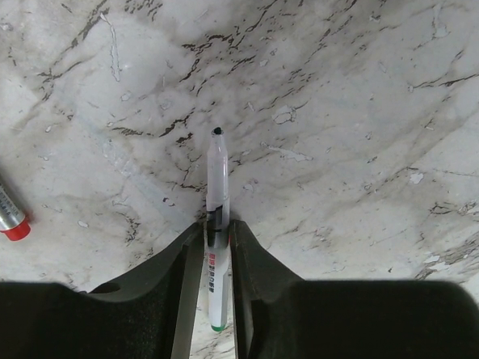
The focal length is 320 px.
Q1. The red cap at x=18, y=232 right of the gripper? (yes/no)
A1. No

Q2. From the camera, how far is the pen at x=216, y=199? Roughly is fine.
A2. 136 mm

